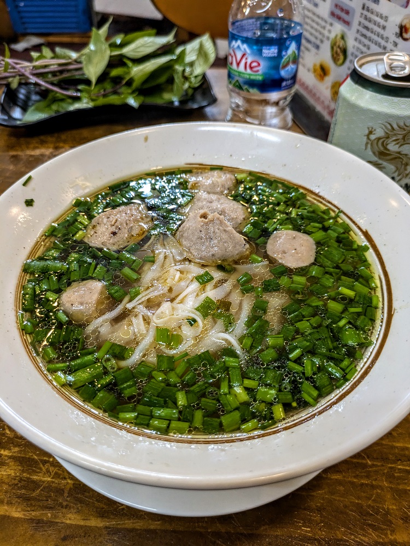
How wide must the gripper open to fit around the lavie bottle label in centimetres? Digits only.
6

Give me the longest visible dimension of the basil leaf at pixel (144, 46). Measure in centimetres. Digits only.
6

How far is the lavie bottle label from where the picture was taken in centimetres? Digits only.
38

Please report the distance between the lens and the basil leaf at pixel (144, 46). Measure in centimetres. Digits only.
47

